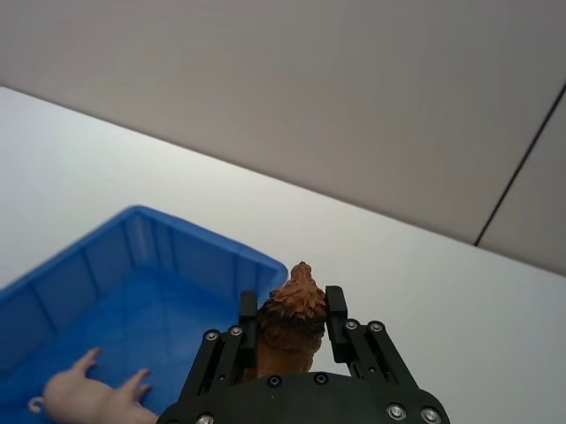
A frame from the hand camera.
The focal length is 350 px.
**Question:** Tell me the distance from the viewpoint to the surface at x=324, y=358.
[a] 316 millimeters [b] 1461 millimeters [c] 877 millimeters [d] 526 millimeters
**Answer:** [a] 316 millimeters

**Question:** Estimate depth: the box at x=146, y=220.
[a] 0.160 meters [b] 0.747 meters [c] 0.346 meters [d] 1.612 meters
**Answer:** [c] 0.346 meters

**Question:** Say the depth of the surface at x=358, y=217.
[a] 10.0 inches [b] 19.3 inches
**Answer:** [b] 19.3 inches

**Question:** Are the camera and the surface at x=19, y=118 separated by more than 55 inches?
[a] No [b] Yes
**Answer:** [a] No

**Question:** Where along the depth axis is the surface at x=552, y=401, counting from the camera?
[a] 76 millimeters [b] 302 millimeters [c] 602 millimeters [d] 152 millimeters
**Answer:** [b] 302 millimeters

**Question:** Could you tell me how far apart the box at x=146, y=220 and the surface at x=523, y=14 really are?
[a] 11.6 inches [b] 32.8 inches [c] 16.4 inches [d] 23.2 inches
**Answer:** [c] 16.4 inches

